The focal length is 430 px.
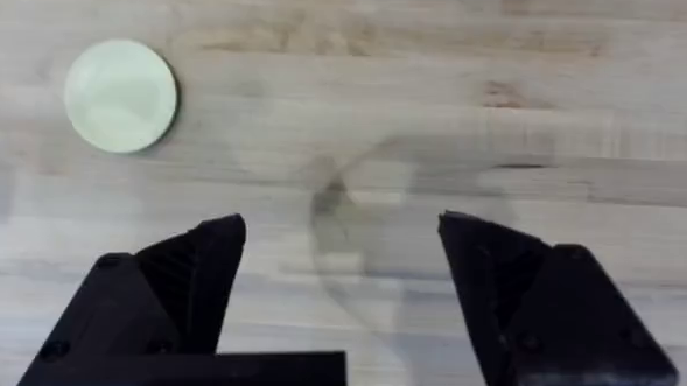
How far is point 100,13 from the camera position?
430 millimetres

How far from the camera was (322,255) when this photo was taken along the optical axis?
436 millimetres

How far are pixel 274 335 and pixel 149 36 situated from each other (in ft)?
1.09

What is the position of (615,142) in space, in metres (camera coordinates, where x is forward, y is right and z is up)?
(0.422, 0.267, 0.049)

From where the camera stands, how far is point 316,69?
1.399 feet

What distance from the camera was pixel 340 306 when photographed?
0.44m

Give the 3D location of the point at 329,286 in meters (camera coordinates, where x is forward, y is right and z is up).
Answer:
(0.437, -0.014, -0.096)

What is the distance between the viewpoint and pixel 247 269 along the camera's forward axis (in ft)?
1.44

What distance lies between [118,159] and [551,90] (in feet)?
1.45

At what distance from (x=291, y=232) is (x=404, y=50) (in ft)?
0.70

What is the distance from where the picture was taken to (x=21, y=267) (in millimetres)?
445

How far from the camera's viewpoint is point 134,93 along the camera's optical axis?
0.43m

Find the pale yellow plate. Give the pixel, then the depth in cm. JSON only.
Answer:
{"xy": [120, 95], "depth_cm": 43.1}

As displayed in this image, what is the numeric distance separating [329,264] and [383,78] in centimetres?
19.5

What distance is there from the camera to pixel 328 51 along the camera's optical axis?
425 mm
